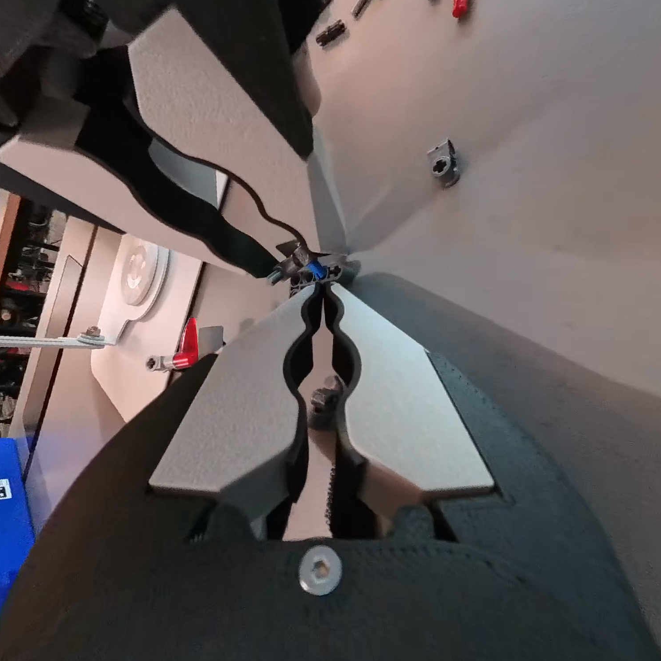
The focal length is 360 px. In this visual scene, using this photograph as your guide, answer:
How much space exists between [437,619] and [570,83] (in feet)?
0.454

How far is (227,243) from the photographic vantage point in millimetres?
136

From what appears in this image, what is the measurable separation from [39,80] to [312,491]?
0.156m

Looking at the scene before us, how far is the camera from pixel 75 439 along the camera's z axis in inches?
13.76

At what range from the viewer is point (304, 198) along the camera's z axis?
104 mm

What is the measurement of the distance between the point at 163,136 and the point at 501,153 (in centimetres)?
10.3

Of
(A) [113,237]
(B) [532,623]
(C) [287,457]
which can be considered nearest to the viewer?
(B) [532,623]

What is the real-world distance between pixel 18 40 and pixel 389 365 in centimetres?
9.7

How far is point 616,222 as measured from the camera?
0.095 meters

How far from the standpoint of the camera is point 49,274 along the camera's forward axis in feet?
11.581

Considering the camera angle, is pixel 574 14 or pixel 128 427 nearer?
pixel 128 427

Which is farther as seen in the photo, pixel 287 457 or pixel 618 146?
pixel 618 146

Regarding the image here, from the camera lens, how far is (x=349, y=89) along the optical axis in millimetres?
168

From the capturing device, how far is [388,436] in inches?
2.88

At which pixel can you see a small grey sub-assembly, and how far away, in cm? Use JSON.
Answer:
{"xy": [315, 268], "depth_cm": 14.8}

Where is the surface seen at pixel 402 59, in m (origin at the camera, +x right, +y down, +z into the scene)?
(0.031, -0.115, 0.150)

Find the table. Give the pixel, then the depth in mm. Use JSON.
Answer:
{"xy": [588, 173], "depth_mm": 101}

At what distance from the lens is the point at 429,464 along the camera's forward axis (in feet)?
0.224

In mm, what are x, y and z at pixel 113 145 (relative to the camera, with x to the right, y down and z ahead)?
(-59, -50, 94)
